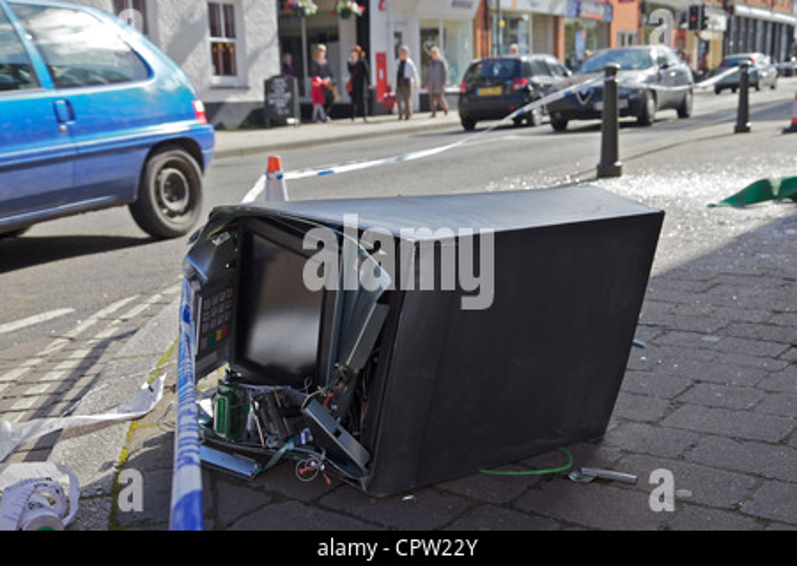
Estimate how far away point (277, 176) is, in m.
5.359
